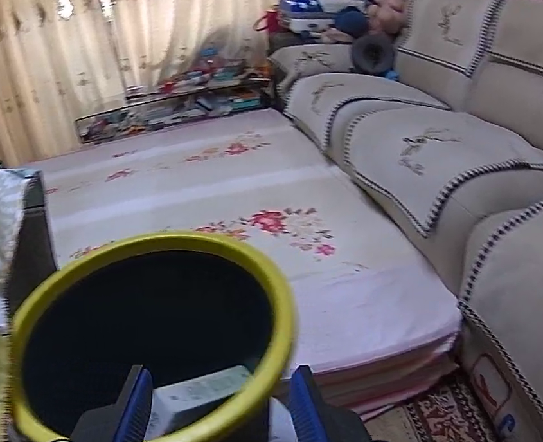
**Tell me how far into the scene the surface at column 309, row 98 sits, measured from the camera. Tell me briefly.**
Maybe 1.76 m.

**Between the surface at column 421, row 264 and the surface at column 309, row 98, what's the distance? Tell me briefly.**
roughly 1.02 m

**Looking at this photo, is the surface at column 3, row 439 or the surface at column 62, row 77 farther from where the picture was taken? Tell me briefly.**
The surface at column 62, row 77 is the more distant one.

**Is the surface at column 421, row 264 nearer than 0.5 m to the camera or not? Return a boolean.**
False

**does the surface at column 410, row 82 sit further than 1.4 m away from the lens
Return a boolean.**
True

